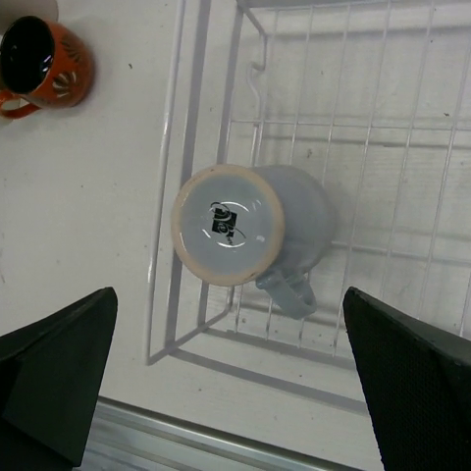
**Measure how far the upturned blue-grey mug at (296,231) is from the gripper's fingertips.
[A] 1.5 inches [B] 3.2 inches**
[B]

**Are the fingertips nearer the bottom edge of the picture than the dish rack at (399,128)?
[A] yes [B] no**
[A]

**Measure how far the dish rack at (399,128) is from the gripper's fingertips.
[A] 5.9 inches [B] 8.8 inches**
[B]

